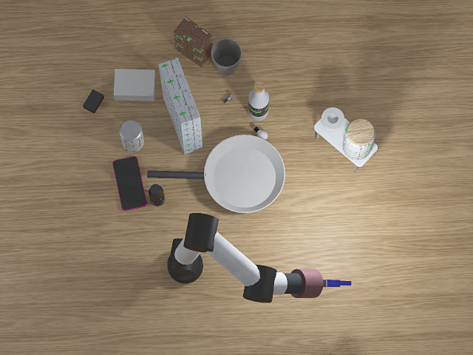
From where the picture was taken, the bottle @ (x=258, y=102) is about 4.37 metres away.
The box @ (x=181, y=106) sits 4.21 metres from the camera.
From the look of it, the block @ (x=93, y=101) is 4.51 metres from the camera.
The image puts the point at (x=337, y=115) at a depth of 4.40 metres.
